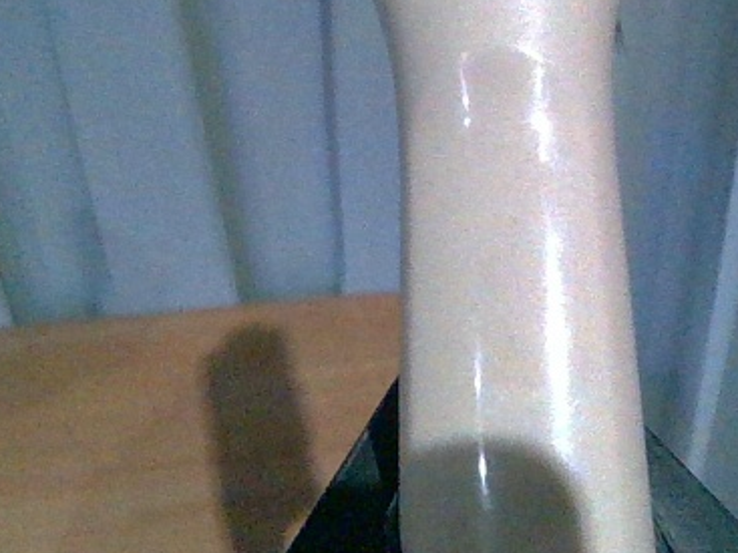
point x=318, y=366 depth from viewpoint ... 66.5 centimetres
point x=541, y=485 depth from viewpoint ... 6.8 centimetres
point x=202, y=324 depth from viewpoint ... 73.1 centimetres
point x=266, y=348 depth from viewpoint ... 69.3 centimetres
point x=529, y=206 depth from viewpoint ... 7.5 centimetres
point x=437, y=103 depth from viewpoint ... 8.2 centimetres
